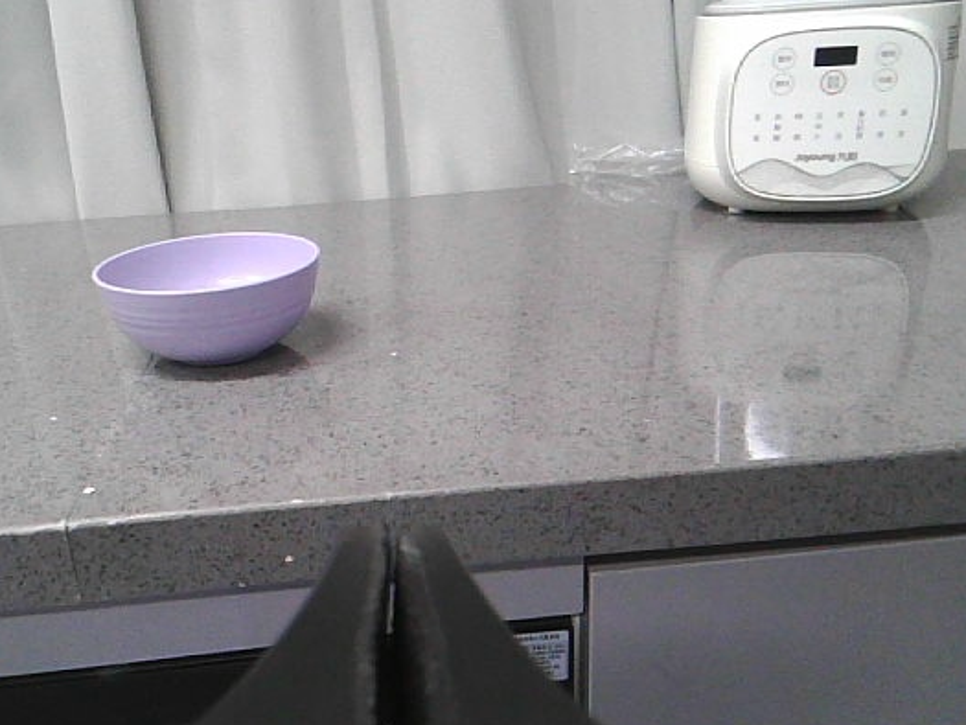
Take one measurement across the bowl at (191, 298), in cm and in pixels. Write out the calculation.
Actual span ≈ 11.5 cm
Opposite edges: (103, 298), (310, 298)
Apparent span = 310 - 103 = 207 px
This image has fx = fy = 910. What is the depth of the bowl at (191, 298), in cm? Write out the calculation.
Depth = focal length · actual span / apparent span = 910 · 11.5 / 207 = 50.6 cm
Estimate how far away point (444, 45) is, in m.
0.952
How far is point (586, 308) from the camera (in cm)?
60.2
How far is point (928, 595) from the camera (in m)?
0.444
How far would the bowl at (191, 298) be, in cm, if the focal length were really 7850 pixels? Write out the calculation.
Depth = focal length · actual span / apparent span = 7850 · 11.5 / 207 = 436.1 cm
